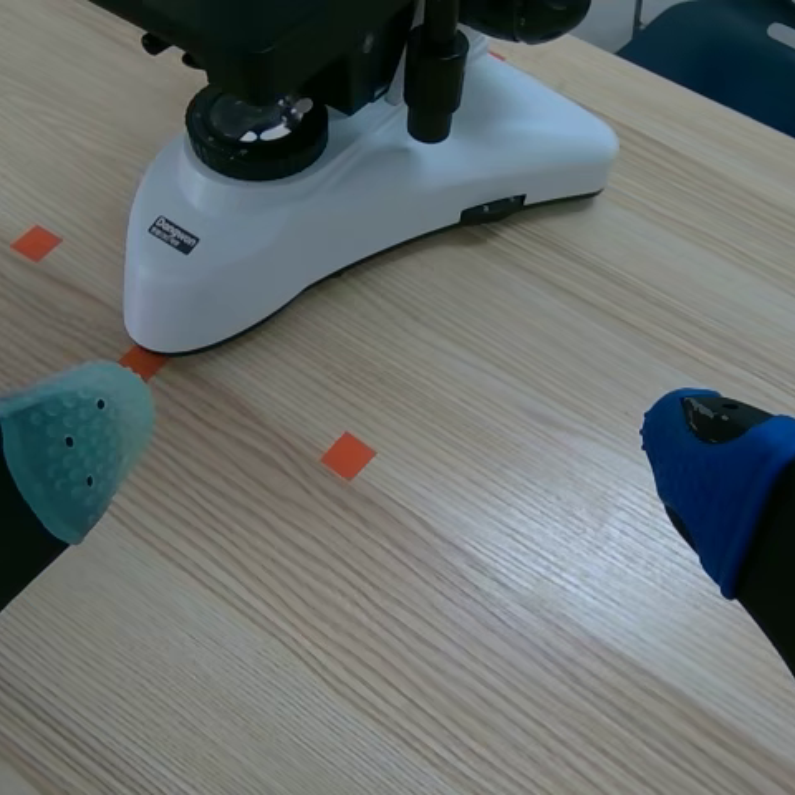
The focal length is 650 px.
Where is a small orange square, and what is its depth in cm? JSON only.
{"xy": [346, 456], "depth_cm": 31.3}
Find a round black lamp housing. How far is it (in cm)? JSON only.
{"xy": [255, 126], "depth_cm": 28.8}
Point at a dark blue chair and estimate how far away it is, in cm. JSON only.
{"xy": [766, 68], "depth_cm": 103.8}
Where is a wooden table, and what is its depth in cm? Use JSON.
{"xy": [567, 664], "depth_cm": 27.7}
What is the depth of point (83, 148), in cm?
39.3
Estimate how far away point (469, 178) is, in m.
0.35
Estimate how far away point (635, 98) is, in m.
0.48
